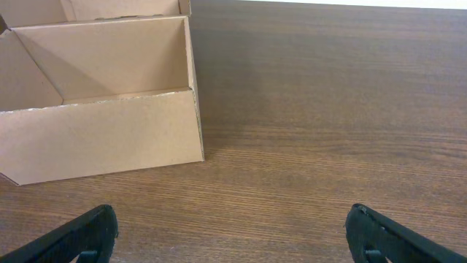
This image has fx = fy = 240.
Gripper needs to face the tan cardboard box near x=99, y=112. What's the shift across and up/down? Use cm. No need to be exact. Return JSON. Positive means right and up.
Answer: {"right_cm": -11, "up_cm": 0}
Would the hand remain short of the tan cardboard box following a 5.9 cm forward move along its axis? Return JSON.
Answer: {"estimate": true}
